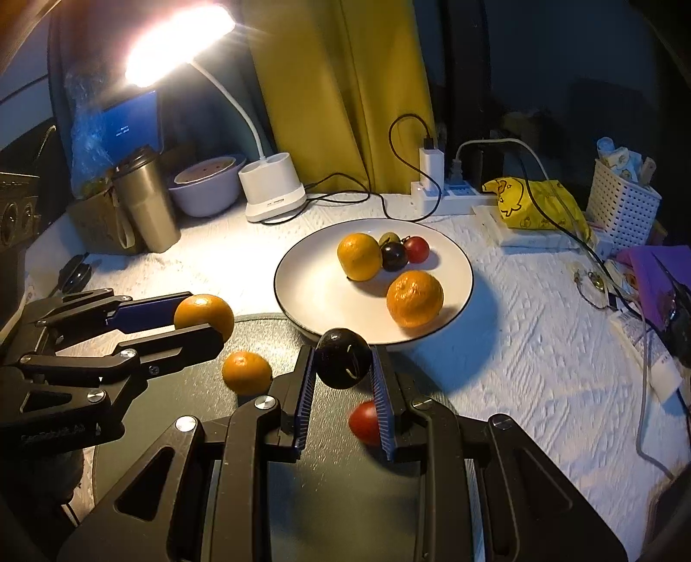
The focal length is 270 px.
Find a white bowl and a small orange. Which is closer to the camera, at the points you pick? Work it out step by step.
White bowl: pixel (313, 289), depth: about 25.4 cm
Small orange: pixel (416, 295), depth: about 18.4 cm
Comparison: 18.4 < 25.4
Answer: small orange
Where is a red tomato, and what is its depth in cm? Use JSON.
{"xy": [363, 422], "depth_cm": 13.7}
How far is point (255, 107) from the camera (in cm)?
37.5
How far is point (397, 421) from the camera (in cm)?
7.0
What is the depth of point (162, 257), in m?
0.338
